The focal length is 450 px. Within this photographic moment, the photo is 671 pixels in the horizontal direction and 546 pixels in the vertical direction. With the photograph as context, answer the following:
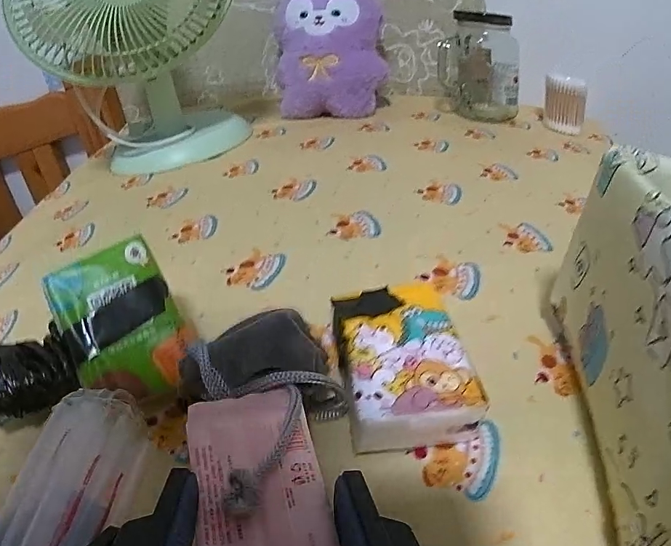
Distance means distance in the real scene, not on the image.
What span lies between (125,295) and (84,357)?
33 millimetres

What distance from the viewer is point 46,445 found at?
104mm

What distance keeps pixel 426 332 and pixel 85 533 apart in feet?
0.475

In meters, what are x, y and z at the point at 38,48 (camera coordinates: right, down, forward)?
(-0.249, -0.223, 0.304)

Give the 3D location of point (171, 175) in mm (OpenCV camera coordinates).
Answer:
(-162, -105, 431)

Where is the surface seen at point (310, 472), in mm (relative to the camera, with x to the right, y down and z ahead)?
(-6, 54, 114)

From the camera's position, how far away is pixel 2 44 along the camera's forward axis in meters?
0.542

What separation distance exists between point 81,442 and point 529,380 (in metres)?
0.184

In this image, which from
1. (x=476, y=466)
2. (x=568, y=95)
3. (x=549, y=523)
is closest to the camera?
(x=549, y=523)

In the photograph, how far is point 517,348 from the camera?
0.677 feet

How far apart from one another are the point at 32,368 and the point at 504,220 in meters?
0.309

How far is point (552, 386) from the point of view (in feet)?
0.610

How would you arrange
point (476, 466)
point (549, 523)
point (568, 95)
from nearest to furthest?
point (549, 523)
point (476, 466)
point (568, 95)

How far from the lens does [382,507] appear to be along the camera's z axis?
14.5 centimetres

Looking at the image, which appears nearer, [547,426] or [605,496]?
[605,496]

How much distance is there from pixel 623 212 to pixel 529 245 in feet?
0.463

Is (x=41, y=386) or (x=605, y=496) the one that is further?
(x=41, y=386)

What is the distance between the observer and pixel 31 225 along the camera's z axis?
38.6 cm

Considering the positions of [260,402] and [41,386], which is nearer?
[260,402]

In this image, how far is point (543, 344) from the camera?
0.682 feet

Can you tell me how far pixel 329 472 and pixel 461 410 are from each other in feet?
0.180

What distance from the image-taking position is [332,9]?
0.486m

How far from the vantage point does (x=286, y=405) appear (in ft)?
0.446
